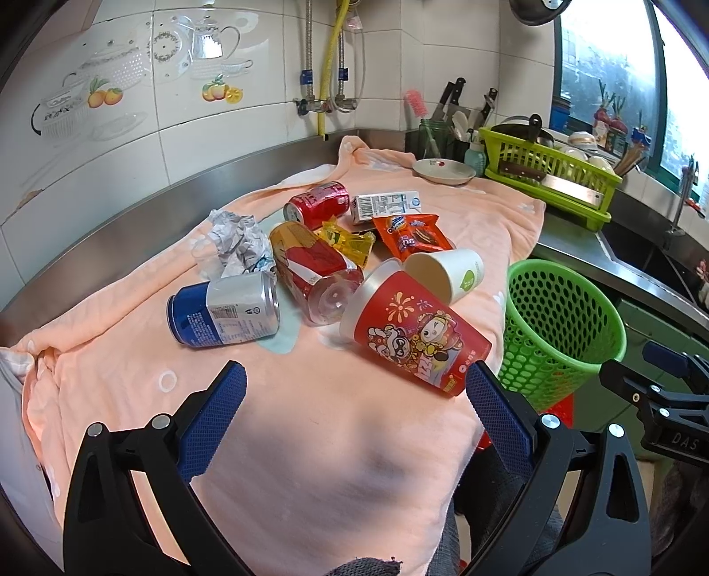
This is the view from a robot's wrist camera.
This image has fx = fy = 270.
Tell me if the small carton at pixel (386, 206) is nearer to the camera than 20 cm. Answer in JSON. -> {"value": false}
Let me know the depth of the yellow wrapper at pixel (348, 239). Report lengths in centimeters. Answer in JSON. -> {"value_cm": 33.7}
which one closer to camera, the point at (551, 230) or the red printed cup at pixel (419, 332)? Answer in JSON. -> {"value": "red printed cup at pixel (419, 332)"}
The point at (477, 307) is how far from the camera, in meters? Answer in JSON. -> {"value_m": 0.311}
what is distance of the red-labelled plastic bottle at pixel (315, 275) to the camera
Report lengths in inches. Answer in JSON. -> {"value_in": 10.3}
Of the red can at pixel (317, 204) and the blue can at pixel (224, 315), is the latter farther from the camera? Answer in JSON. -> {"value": false}
